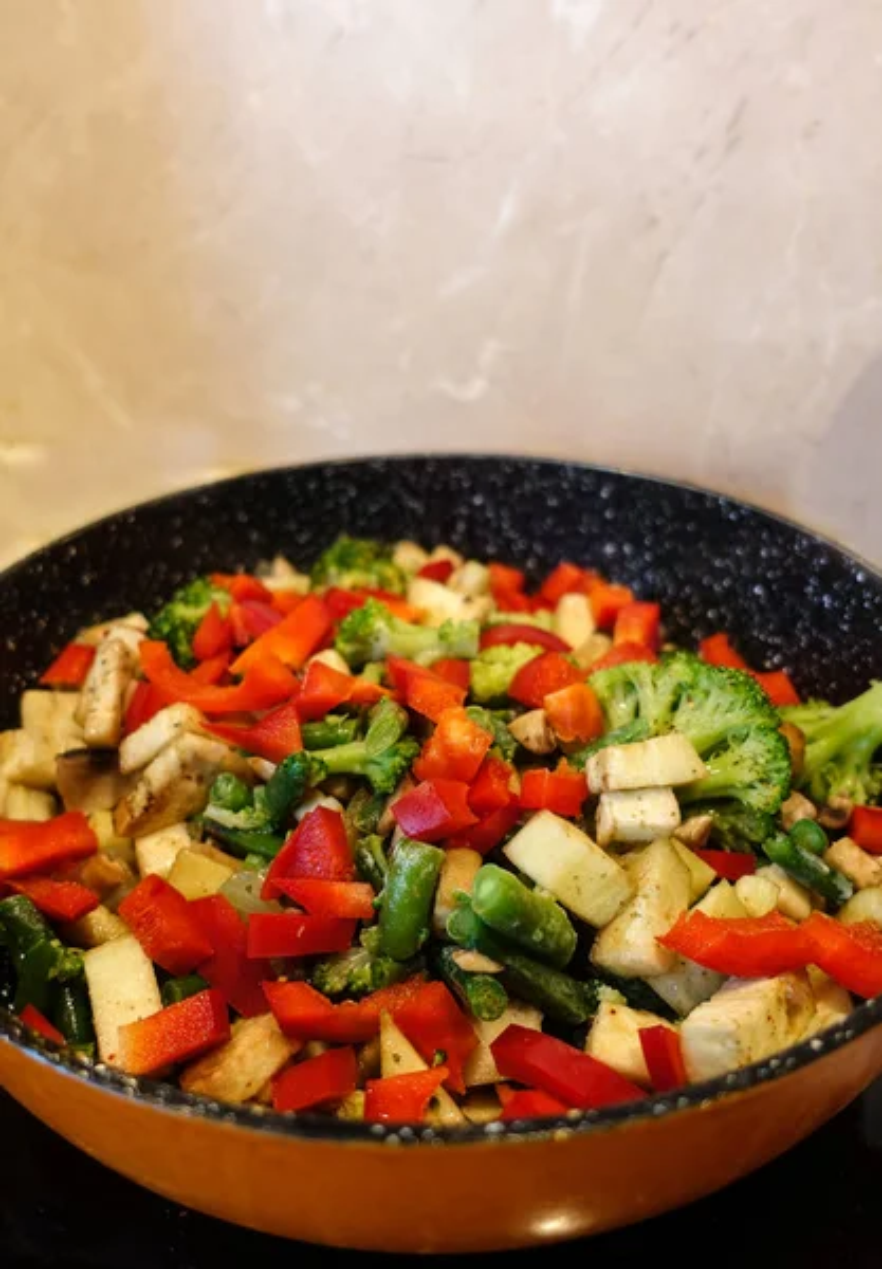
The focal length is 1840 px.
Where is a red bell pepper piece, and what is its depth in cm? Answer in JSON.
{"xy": [335, 1018], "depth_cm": 46.2}
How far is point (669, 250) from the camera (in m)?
0.638
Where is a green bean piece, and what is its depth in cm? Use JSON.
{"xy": [409, 897], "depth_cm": 47.1}
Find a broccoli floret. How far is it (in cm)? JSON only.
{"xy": [400, 637], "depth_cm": 57.0}
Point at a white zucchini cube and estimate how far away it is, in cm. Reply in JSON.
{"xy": [570, 868], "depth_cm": 47.5}
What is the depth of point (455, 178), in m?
0.651
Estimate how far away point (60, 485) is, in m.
0.695
